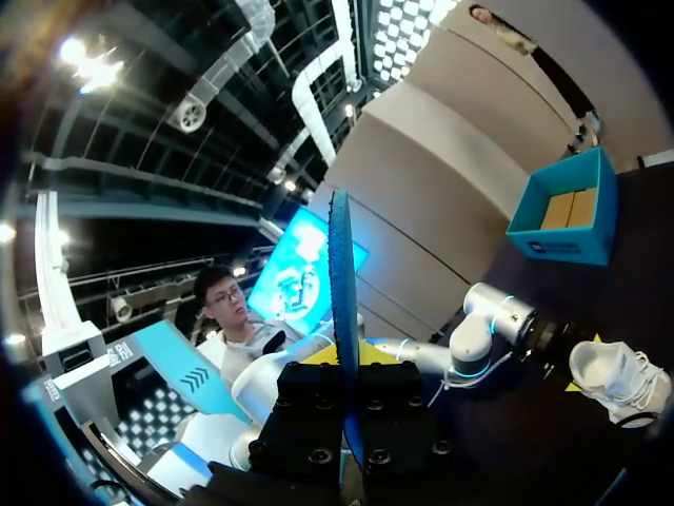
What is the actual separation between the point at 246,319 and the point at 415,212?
4.931 feet

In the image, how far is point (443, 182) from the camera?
156.4 cm

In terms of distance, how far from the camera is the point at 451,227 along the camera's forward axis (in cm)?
173.6

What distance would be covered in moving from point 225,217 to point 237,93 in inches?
148.23

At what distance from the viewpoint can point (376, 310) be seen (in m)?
2.137

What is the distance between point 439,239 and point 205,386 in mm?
2768

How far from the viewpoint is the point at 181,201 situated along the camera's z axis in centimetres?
478.9

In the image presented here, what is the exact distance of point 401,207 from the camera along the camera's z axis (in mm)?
1792

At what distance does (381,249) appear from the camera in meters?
1.967

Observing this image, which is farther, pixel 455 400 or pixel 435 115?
pixel 435 115

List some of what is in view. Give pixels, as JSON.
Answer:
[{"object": "insole", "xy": [342, 274]}]

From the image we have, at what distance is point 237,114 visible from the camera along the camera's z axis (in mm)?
4550

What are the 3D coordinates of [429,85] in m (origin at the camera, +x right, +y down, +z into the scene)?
(0.749, -1.674, 1.560)

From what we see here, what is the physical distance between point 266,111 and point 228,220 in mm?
3609

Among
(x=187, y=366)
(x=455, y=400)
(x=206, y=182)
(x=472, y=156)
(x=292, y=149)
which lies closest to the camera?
(x=455, y=400)

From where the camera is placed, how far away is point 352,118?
6366 mm

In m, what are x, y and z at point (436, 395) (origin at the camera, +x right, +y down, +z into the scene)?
(0.298, 0.478, 0.632)
